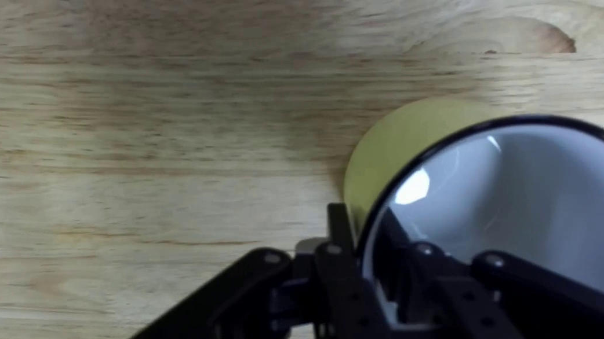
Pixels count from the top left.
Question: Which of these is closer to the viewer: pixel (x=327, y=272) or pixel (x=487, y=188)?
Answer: pixel (x=327, y=272)

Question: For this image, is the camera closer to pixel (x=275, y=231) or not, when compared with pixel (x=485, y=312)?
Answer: nope

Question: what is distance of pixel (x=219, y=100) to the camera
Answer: 20.4 cm

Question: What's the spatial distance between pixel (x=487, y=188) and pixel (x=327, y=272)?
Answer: 13.0 cm

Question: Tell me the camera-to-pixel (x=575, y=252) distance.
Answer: 16.2 cm

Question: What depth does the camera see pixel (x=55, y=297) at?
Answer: 23.6 cm

